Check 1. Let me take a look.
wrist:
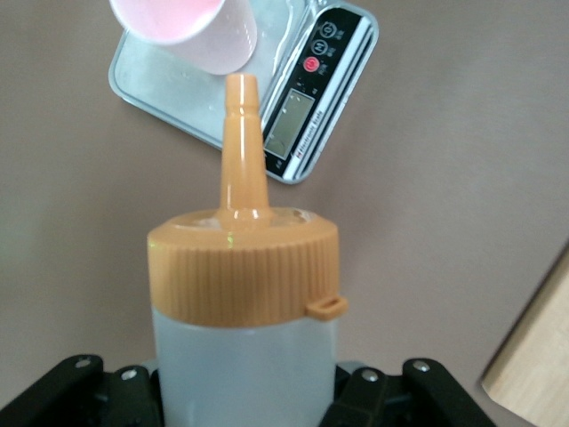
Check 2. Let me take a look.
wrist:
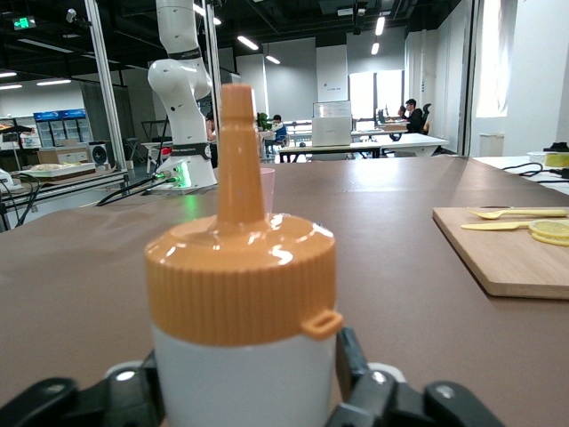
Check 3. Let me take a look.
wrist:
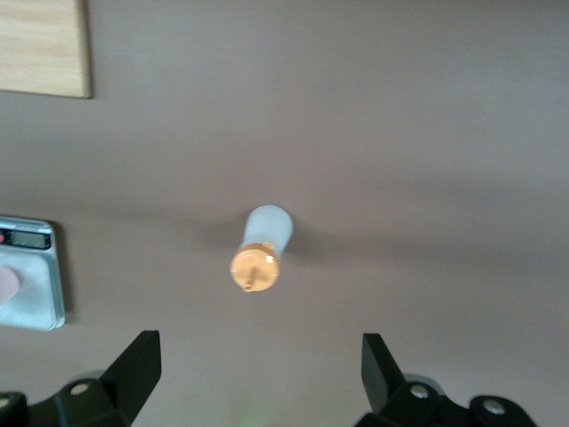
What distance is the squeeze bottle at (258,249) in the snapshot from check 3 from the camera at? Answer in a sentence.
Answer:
The depth is 391 mm.
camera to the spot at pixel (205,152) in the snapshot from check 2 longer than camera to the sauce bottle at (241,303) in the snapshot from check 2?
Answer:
Yes.
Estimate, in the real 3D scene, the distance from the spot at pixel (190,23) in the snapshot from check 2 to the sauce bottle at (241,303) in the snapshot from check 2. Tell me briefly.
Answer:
roughly 1169 mm
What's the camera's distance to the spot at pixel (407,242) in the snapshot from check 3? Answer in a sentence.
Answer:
I'd estimate 532 mm.
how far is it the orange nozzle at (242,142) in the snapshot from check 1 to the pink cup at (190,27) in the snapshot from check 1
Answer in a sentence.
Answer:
I'd say 139 mm.
